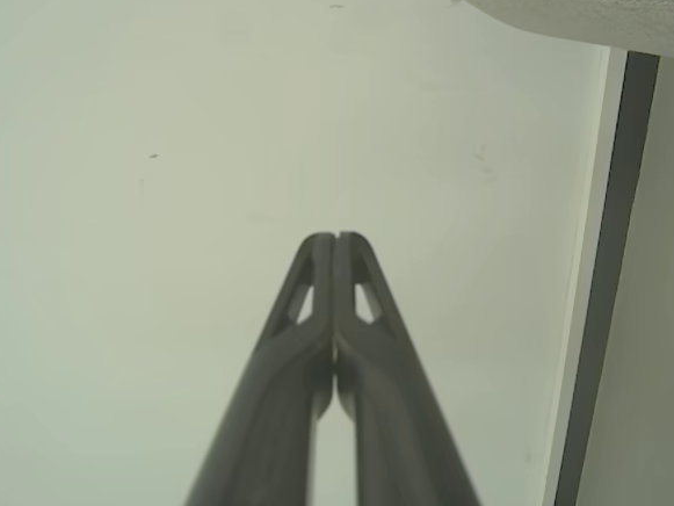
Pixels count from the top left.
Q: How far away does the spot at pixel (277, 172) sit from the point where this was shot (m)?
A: ~0.659 m
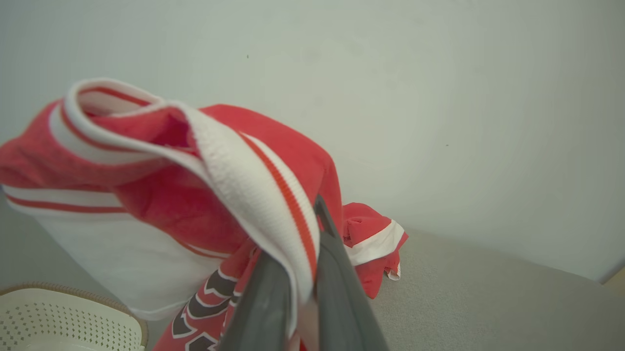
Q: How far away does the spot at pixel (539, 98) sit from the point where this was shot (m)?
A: ~0.530 m
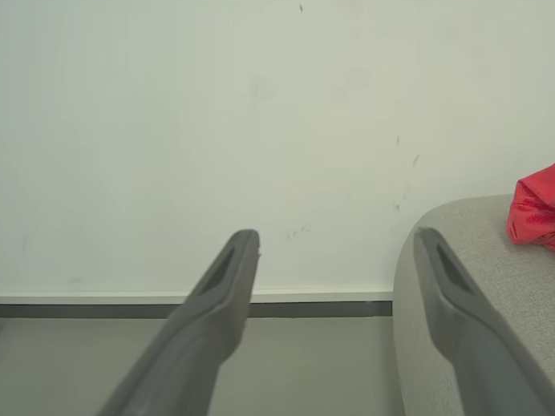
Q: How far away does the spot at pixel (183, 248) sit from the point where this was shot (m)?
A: ~0.817 m
